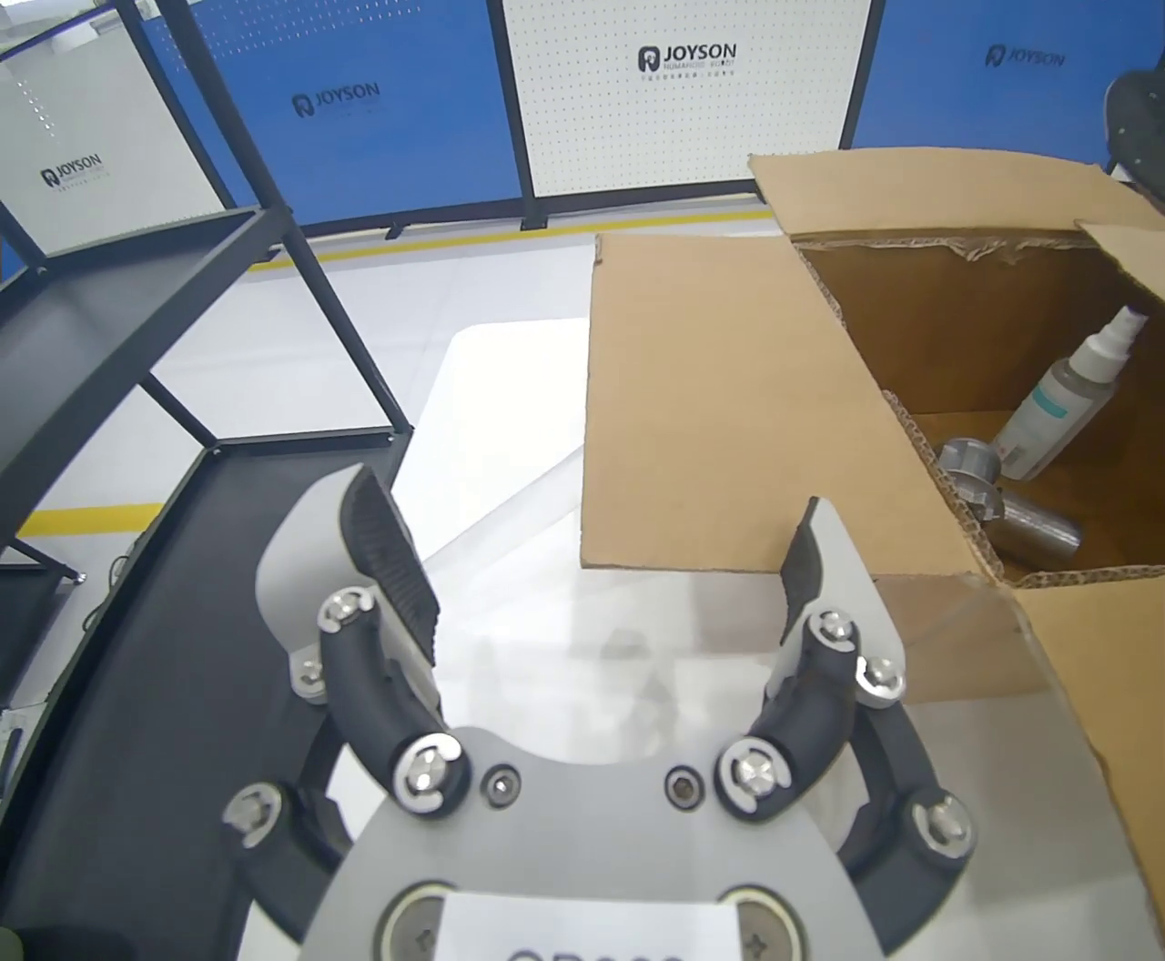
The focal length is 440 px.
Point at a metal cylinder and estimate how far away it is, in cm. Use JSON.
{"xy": [1029, 531], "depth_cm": 25.6}
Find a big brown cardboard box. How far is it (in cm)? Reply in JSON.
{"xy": [758, 375], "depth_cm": 18.0}
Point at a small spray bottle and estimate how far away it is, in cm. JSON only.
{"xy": [1041, 419], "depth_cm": 27.2}
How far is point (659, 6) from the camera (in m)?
1.56
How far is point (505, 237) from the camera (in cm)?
213.3
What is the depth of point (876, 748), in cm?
7.4
